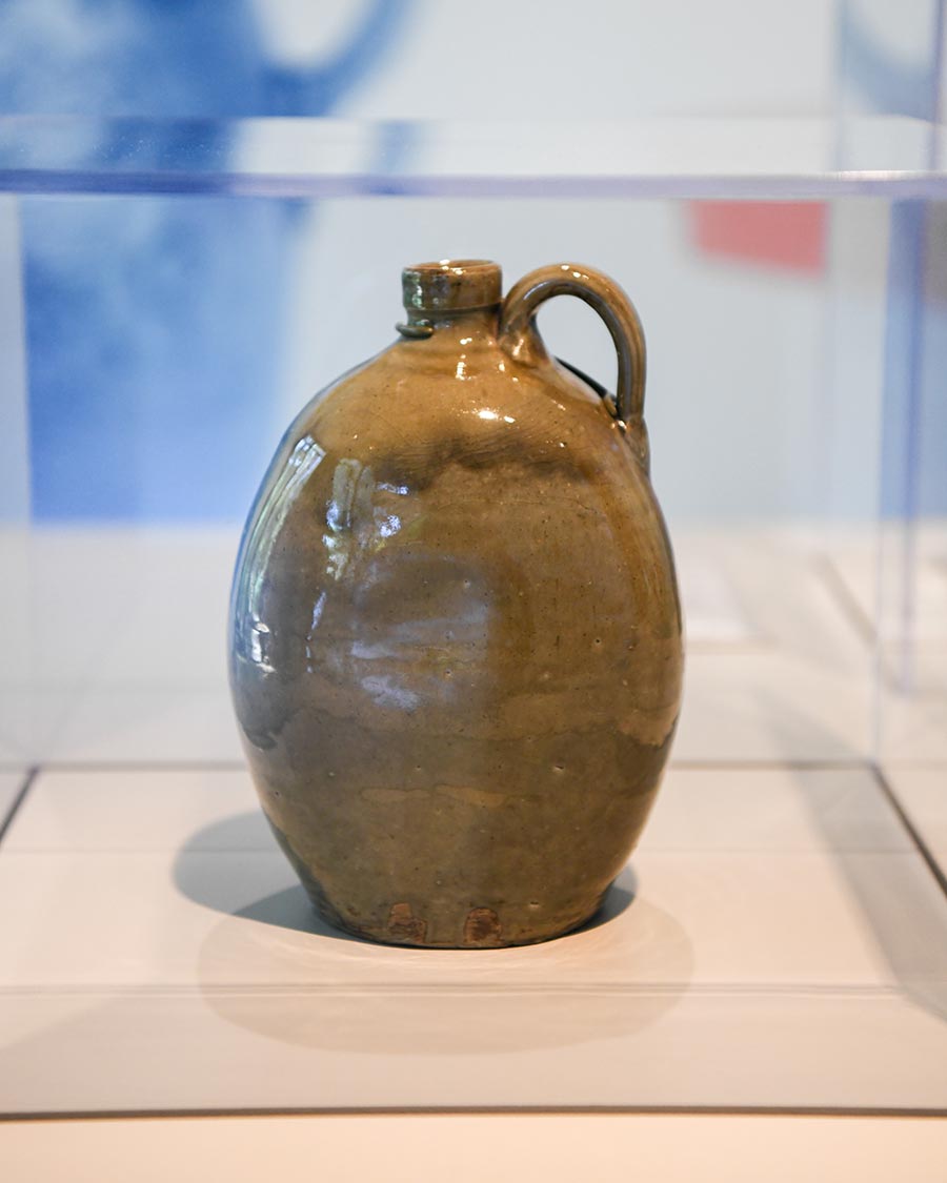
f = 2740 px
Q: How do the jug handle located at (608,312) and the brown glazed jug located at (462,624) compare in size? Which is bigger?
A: brown glazed jug
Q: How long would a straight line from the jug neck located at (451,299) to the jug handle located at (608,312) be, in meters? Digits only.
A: 0.08
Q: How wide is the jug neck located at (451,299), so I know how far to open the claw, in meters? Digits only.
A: 0.05
